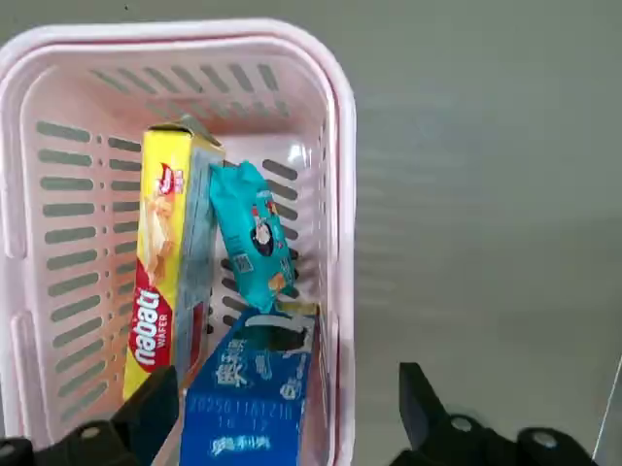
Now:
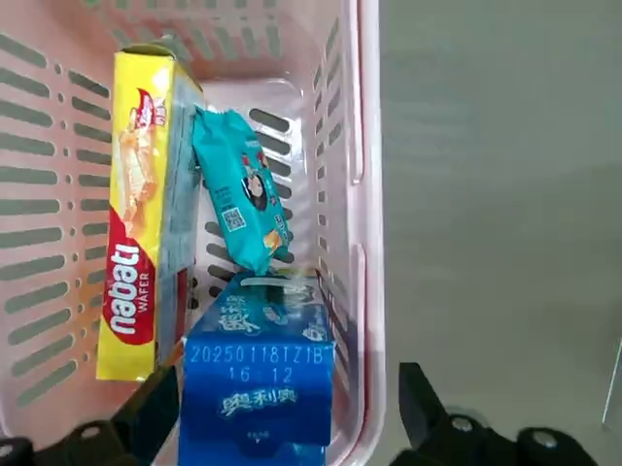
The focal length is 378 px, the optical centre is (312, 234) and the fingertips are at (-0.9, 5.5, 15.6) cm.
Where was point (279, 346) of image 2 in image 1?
[258, 402]
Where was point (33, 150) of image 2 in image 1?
[77, 212]
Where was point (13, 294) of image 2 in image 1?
[59, 332]
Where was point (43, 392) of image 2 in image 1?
[80, 410]
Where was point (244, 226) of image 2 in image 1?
[251, 270]
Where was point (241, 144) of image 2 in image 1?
[252, 196]
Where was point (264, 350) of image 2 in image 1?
[246, 404]
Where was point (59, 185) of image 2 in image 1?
[97, 237]
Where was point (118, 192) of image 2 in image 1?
[143, 248]
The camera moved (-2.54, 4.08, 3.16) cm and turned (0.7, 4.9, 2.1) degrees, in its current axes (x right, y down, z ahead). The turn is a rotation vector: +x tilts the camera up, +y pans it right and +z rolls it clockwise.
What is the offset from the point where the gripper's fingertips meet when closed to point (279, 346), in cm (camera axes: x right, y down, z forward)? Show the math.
In image 1: (258, 402)
Lens distortion: small
Without the rotation = (258, 402) rotated by (-0.7, -4.9, -2.1) degrees = (231, 413)
Shift in y = 413 - 346 = 67 px
Pixels from centre = 413 - 234 = 179 px
Depth = (focal length * move down - pixels from centre * move ahead) / shift = (378 * 4.08 - 179 * 3.16) / 67 = (1542.24 - 565.64) / 67 = 976.6 / 67 = 14.6 cm
Right of the camera = (x - centre x) * depth / focal length = (279 - 312) * 14.6 / 378 = -1.3 cm
Down from the camera = (y - centre y) * depth / focal length = (346 - 234) * 14.6 / 378 = 4.3 cm
From the fingertips = (right, down, depth) - fingertips = (-1.3, 4.3, 14.6) - (-0.9, 5.5, 15.6) = (-0.4, -1.2, -1.0) cm
Would closing now pinch that exact spot? maybe
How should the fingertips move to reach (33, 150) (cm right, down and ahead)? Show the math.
In image 1: (77, 212)
Lens distortion: small
Without the rotation = (77, 212) rotated by (-0.7, -4.9, -2.1) degrees = (29, 225)
Shift in y = 225 - 150 = 75 px
Pixels from centre = 225 - 234 = -9 px
Depth = (focal length * move down - pixels from centre * move ahead) / shift = (378 * 4.08 - (-9) * 3.16) / 75 = (1542.24 - (-28.44)) / 75 = 1570.68 / 75 = 20.9 cm
Right of the camera ~ -15.6 cm
Down from the camera ~ -4.7 cm
From the fingertips = (right, down, depth) - fingertips = (-15.6, -4.7, 20.9) - (-0.9, 5.5, 15.6) = (-14.7, -10.2, 5.3) cm
Would closing now pinch that exact spot? no
